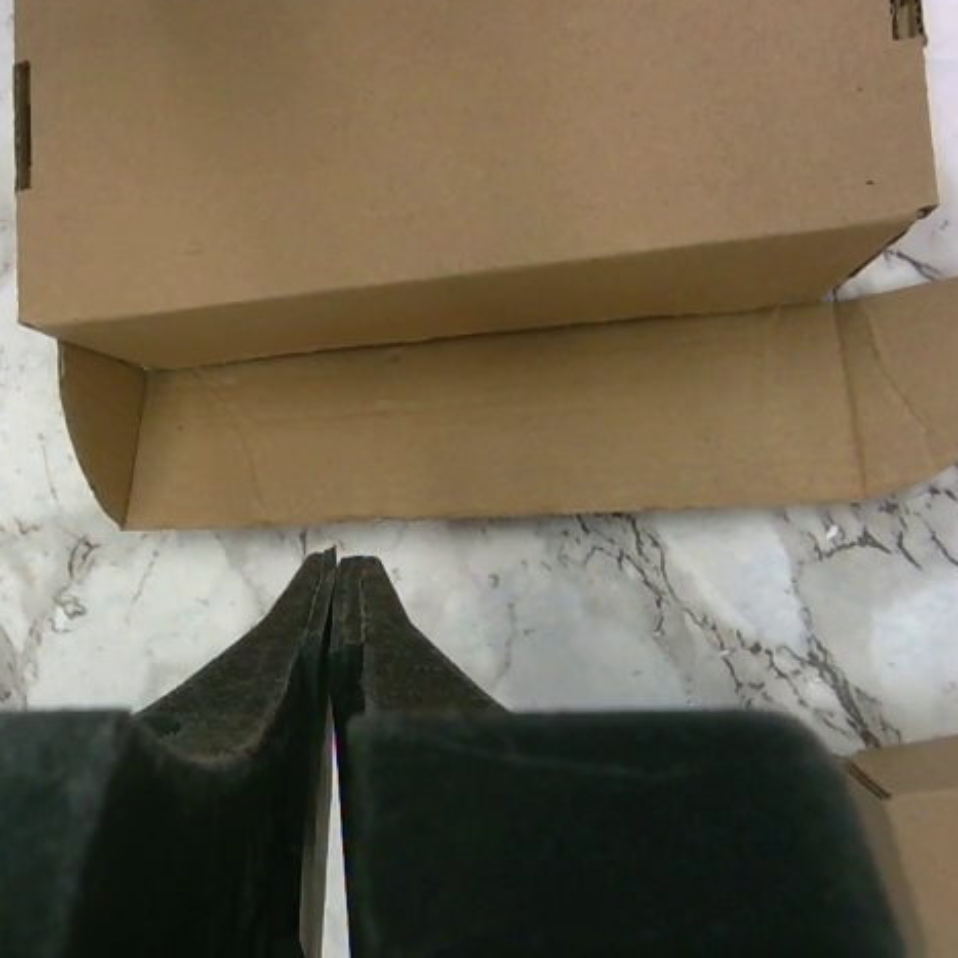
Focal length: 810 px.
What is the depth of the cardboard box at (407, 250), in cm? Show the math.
Actual span ≈ 17.6 cm
Opposite edges: (19, 250), (879, 250)
Span in the image = 879 − 19 = 860 px
Depth = focal length × actual span ÷ span in the image = 810 × 17.6 ÷ 860 = 16.6 cm
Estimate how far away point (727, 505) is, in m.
0.184
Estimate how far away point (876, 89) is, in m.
0.138
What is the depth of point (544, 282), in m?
0.161
